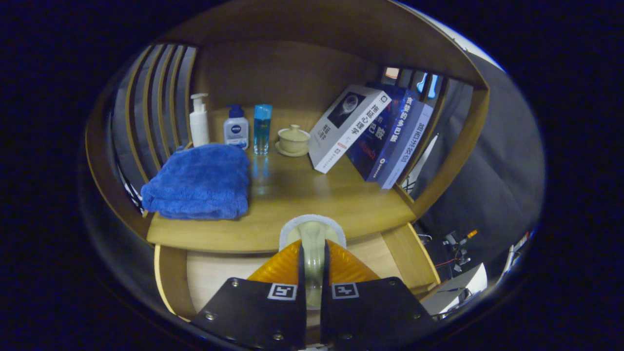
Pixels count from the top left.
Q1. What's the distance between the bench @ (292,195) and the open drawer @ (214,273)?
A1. The distance is about 25.3 cm.

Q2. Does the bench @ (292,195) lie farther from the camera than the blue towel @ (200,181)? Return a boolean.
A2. True

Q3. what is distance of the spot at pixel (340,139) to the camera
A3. Looks like 32.0 cm.

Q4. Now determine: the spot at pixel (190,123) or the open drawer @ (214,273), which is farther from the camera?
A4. The farther one is the spot at pixel (190,123).

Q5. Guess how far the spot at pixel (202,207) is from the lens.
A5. The depth is 17.4 cm.

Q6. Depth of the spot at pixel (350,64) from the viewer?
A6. Close to 33.1 cm.

